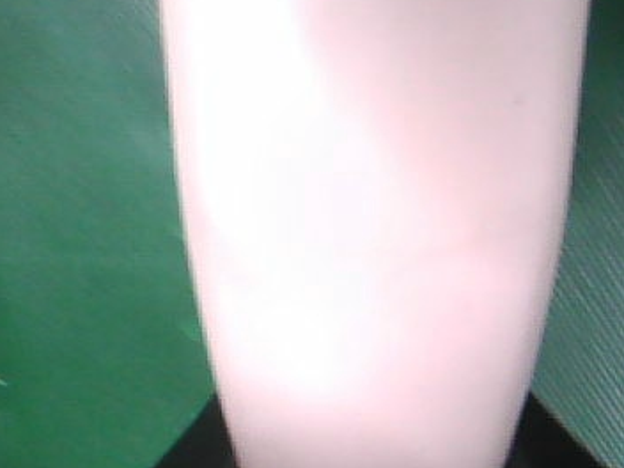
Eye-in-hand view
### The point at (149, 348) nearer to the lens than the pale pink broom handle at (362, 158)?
no

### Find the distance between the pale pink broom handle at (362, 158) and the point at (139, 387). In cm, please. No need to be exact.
12 centimetres

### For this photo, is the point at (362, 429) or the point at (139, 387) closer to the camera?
the point at (362, 429)

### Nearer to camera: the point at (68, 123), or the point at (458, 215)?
the point at (458, 215)

